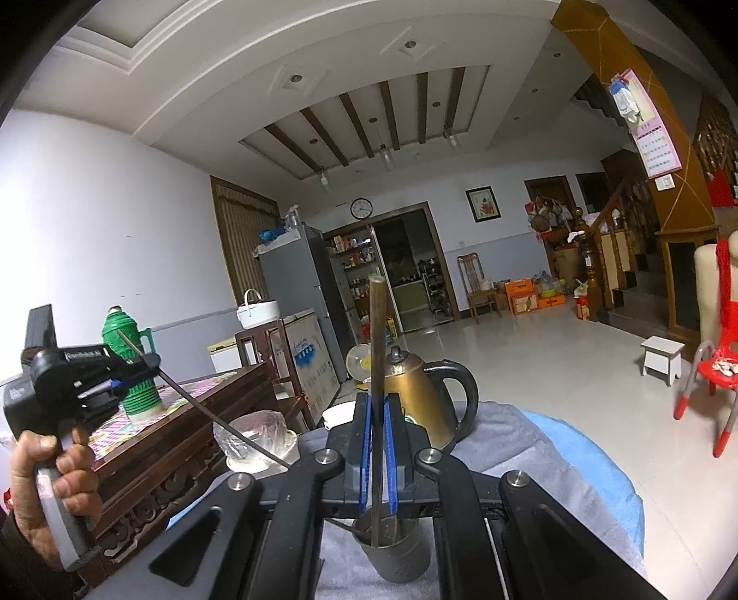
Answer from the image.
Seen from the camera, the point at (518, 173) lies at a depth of 3.99 m.
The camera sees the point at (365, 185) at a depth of 4.41 m.
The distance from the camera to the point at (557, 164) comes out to 3.78 m.
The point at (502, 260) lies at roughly 4.34 m from the camera.
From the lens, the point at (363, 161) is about 3.69 m away.
